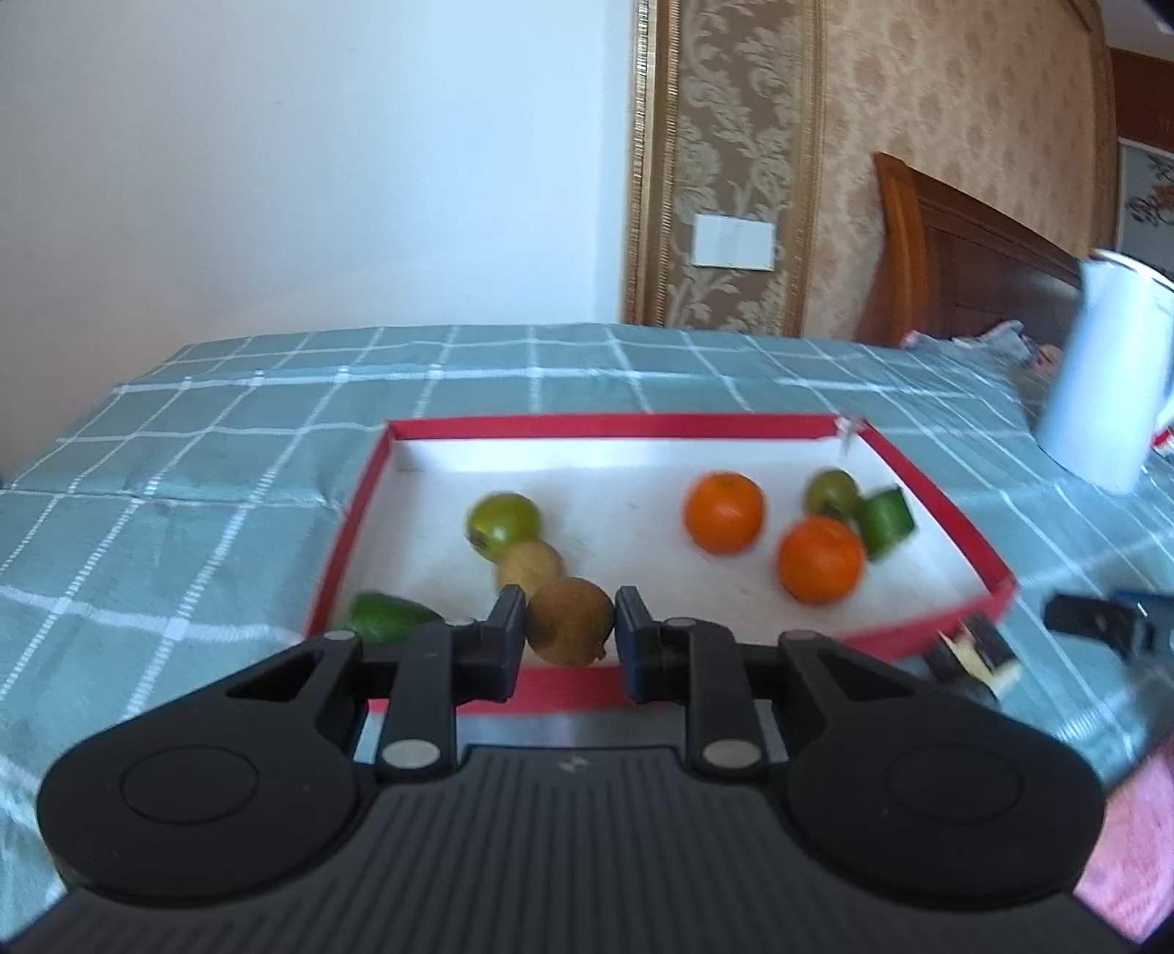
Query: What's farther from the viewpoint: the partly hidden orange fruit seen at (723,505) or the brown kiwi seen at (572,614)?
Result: the partly hidden orange fruit
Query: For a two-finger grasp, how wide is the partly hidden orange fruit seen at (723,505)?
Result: Around 0.040 m across.
